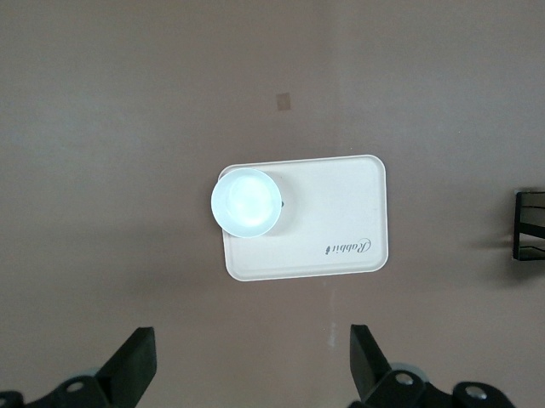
(1) What's the range from the camera to pixel x=159, y=42? Roughly is fine.
Solution: Somewhere near 0.58m.
(2) Find the depth of pixel x=212, y=291. Roughly is fine.
Solution: 0.63m, roughly.
(3) What's the z-distance of pixel x=413, y=359 from the camera? Roughly is fine.
Solution: Around 0.65m.
(4) Along the viewing direction, how far away is pixel x=37, y=361? Roughly is fine.
Solution: I'd say 0.65m.
(5) What's the z-distance of pixel x=118, y=182 from the camera? Roughly is fine.
Solution: It's about 0.61m away.
(6) the camera and pixel x=72, y=149 more than 0.85m apart?
Solution: Nope.
